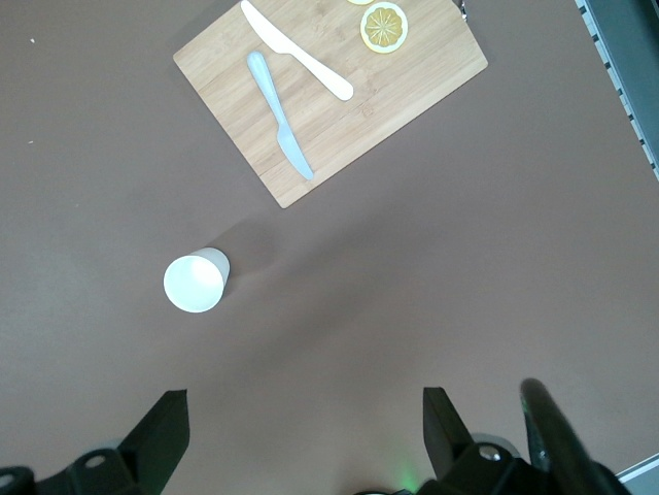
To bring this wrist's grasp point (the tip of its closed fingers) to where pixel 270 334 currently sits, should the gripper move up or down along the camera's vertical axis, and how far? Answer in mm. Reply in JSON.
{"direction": "down", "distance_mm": 72}

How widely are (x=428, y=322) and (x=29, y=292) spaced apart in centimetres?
60.3

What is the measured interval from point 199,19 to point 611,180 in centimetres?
60.0

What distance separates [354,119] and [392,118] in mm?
50

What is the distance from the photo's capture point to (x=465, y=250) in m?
0.58

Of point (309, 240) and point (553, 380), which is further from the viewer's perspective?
point (553, 380)

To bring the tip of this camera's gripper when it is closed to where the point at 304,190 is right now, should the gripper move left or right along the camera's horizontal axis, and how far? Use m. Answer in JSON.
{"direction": "left", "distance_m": 0.027}

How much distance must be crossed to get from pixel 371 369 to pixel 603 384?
1.254 feet

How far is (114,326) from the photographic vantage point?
0.61 metres

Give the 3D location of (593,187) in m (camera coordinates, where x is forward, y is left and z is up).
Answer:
(0.561, -0.372, 0.088)

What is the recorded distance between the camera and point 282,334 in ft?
2.01

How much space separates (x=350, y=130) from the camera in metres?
0.53

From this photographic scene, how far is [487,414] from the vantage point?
2.142 feet

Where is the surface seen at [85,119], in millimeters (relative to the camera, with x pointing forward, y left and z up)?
(530, 330, 174)

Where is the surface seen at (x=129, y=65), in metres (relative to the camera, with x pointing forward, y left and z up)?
(0.514, 0.264, 0.239)

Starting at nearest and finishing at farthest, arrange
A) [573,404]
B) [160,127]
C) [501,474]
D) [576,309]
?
1. [501,474]
2. [160,127]
3. [576,309]
4. [573,404]

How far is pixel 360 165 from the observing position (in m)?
0.55

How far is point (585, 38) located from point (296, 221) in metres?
0.45

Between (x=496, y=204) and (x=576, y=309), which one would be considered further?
(x=576, y=309)

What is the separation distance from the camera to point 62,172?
54.7 cm

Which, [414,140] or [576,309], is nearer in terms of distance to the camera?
[414,140]

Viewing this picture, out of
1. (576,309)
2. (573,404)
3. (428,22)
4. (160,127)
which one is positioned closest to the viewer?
(428,22)

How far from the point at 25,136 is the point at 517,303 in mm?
740

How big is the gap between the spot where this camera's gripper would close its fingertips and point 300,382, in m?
0.50

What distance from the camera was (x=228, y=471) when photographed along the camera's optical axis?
2.219 feet

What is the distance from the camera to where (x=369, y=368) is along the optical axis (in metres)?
0.63

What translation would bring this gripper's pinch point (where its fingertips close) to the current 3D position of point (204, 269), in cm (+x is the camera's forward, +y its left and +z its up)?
(34.4, 15.2, 3.3)
